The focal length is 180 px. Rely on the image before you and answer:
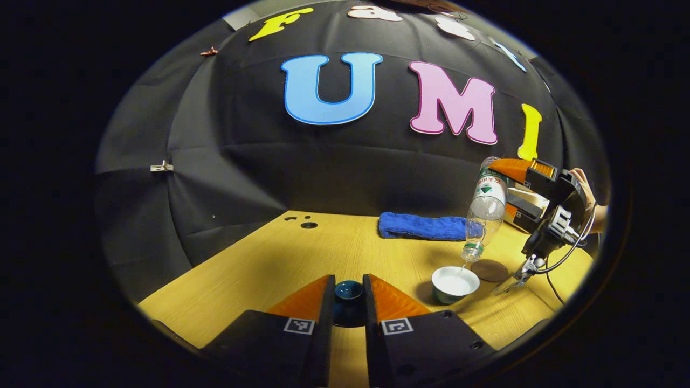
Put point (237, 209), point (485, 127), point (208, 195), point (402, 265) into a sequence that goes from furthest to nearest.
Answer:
1. point (237, 209)
2. point (208, 195)
3. point (485, 127)
4. point (402, 265)

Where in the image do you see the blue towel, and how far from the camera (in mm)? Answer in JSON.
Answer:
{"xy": [421, 226], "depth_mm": 523}

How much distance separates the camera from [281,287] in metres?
0.246

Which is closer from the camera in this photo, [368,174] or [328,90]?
[328,90]

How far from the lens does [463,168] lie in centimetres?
50.0

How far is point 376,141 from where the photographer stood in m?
0.508

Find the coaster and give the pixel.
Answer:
(489,270)

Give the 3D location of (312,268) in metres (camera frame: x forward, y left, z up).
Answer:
(0.323, 0.074, -0.162)

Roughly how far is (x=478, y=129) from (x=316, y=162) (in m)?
0.579

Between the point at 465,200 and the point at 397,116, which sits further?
the point at 465,200

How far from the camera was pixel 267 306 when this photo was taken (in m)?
0.191

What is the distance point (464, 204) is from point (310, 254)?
0.572 meters

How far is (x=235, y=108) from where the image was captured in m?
0.442

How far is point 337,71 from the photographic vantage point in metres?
0.402

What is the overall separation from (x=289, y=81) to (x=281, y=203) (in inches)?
20.83

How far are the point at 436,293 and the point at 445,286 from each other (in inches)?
0.81

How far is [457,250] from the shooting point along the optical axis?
38.0 cm

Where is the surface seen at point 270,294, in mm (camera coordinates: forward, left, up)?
(221, 128, -179)

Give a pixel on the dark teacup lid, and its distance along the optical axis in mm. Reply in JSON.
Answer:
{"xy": [348, 291], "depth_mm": 117}

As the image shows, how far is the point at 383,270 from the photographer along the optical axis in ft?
1.064
